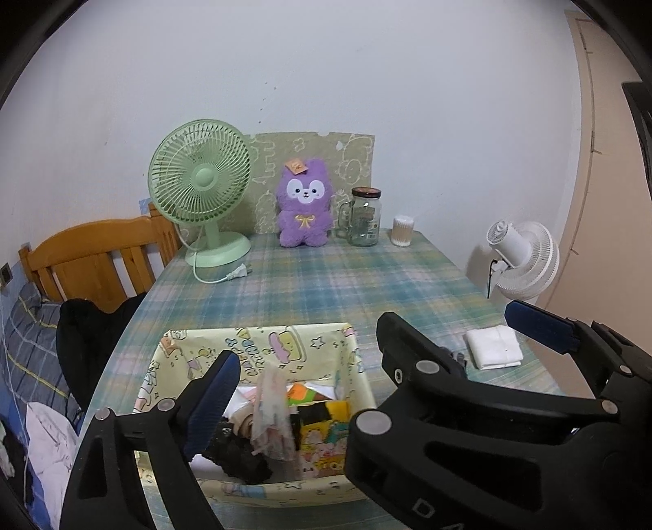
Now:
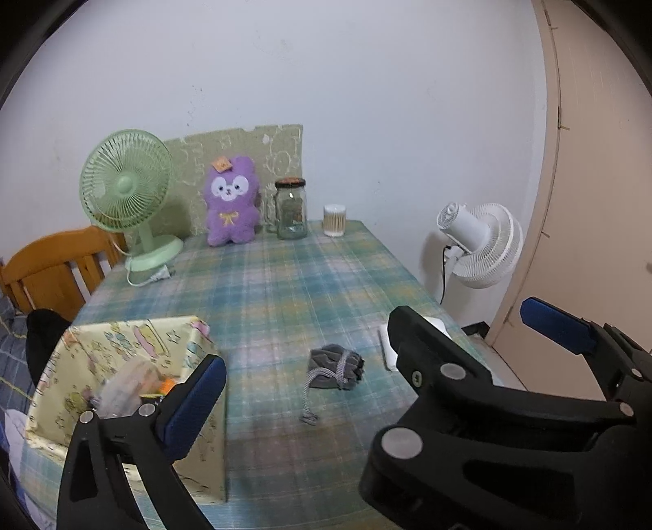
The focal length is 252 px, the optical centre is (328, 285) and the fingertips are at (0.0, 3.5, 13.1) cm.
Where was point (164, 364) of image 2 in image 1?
[293, 370]
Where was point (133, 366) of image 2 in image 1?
[270, 375]
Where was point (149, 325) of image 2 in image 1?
[292, 332]
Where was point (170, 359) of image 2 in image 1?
[303, 364]
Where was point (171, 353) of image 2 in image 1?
[308, 358]
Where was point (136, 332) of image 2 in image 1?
[272, 339]
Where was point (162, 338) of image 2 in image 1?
[304, 345]
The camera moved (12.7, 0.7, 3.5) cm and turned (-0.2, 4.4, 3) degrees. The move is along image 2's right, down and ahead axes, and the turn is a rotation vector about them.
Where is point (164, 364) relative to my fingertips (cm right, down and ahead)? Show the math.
Match in image 1: (293, 370)
Lens distortion: too large to triangulate
Estimated depth ≈ 22.2 cm
Right of the camera ≈ -18.0 cm
Down from the camera ≈ 8.7 cm
Offset = (right, down, depth) - fingertips = (-18.0, 8.7, 22.2) - (0.0, 3.5, 13.1) = (-18.0, 5.2, 9.1) cm
Is that point where the fingertips would close? no
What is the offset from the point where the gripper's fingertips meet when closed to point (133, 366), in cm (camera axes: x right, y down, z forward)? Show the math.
Match in image 1: (270, 375)
Lens distortion: too large to triangulate
Estimated depth ≈ 18.4 cm
Right of the camera ≈ -19.5 cm
Down from the camera ≈ 8.1 cm
Offset = (right, down, depth) - fingertips = (-19.5, 8.1, 18.4) - (0.0, 3.5, 13.1) = (-19.5, 4.6, 5.3) cm
Is that point where the fingertips would close? no
